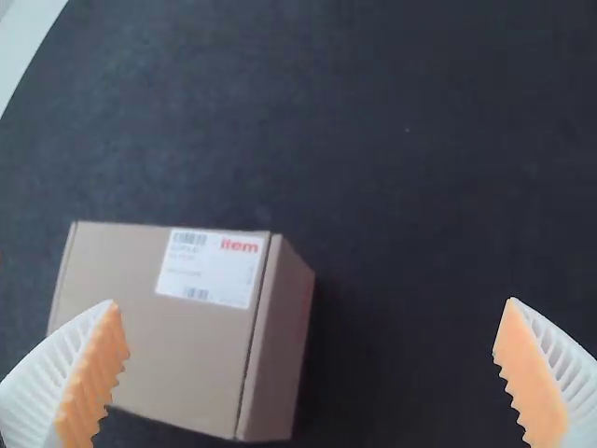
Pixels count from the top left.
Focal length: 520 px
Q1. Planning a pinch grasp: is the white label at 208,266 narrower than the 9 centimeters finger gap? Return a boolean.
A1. true

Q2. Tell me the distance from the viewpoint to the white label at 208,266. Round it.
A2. Its depth is about 32 centimeters.

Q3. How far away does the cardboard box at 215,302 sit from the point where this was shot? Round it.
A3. Its depth is about 31 centimeters.

